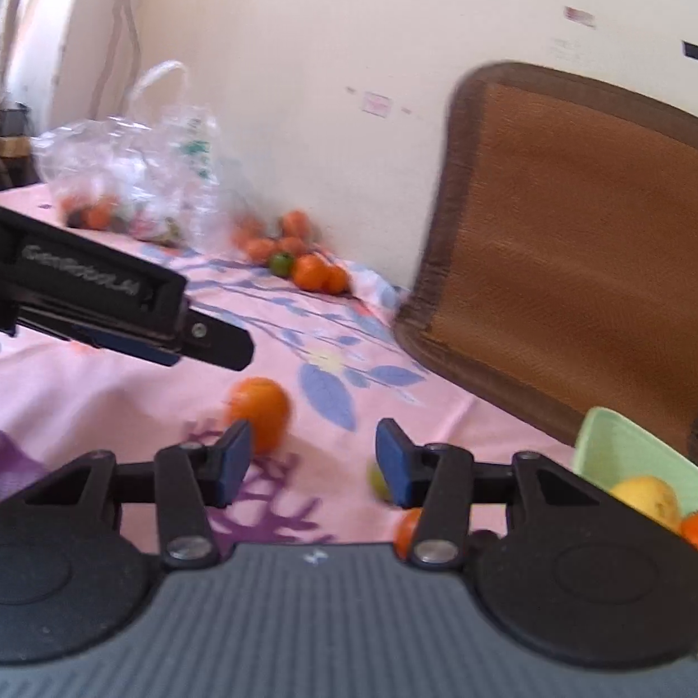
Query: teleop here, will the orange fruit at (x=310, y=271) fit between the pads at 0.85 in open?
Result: Nope
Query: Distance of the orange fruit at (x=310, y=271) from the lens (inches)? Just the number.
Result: 17.4
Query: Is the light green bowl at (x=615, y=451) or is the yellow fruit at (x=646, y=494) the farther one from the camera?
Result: light green bowl
